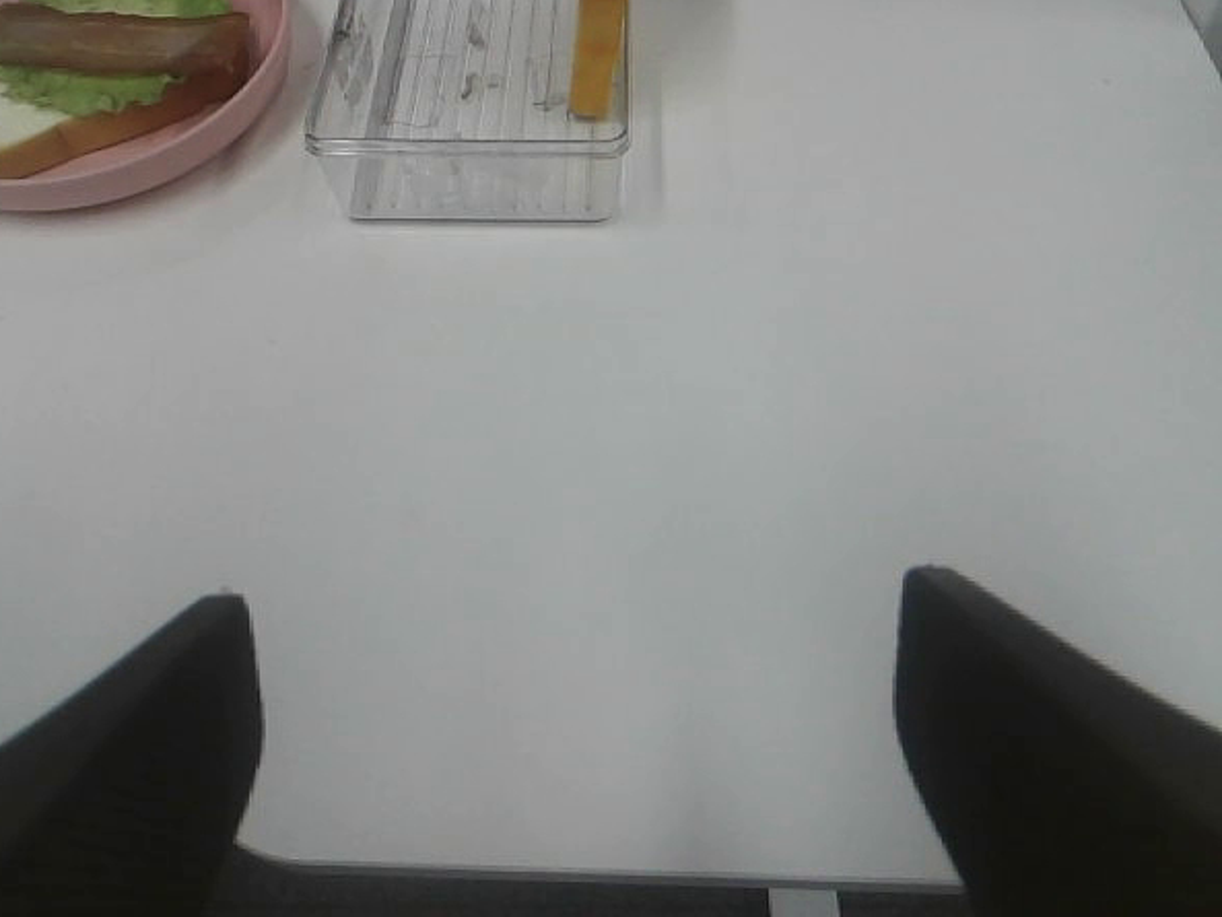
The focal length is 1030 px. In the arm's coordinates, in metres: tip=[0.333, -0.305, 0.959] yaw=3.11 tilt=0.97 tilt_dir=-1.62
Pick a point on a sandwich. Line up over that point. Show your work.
Sandwich: at (112, 52)
Where the gripper would land: below the picture
Gap right in the picture ~ -0.189 m
Gap up in the picture ~ 0.342 m
Picture right, in the arm's axes = (cos(yaw), sin(yaw)) = (cos(3.11), sin(3.11)) = (-1.000, 0.032)
Picture up, in the arm's axes = (-sin(yaw), cos(yaw)) = (-0.032, -1.000)
Move = gap right * picture right + gap up * picture up = -0.189 * (-1.000, 0.032) + 0.342 * (-0.032, -1.000) = (0.178, -0.348) m
Target = tip + move = (0.333, -0.305) + (0.178, -0.348) = (0.511, -0.653) m
Length of the move = sqrt(0.178**2 + (-0.348)**2) = 0.391 m
Lined up already (within 0.02 m)? 0.391 >= 0.02, so no
